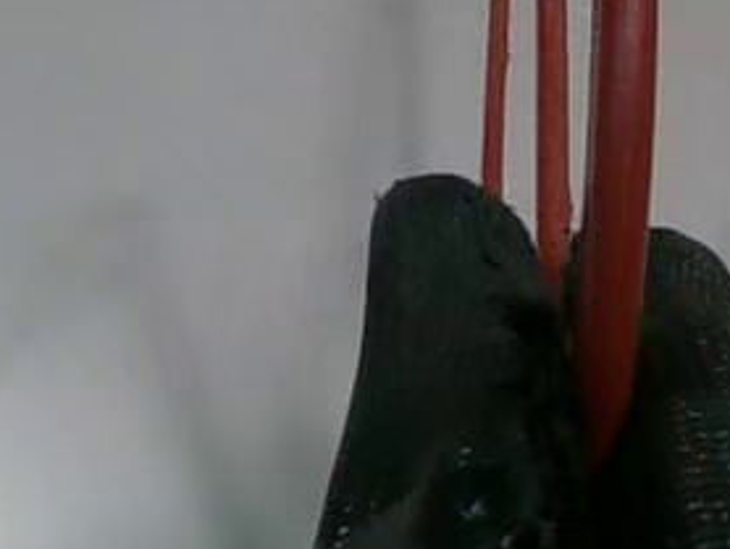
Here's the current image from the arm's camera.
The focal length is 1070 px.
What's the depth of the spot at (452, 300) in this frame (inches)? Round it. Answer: 3
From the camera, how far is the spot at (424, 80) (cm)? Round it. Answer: 29
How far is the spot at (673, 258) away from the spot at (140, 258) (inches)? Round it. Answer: 7
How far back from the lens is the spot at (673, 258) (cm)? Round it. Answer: 8
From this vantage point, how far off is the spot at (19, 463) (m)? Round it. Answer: 0.20
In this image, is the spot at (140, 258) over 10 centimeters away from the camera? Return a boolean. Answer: true
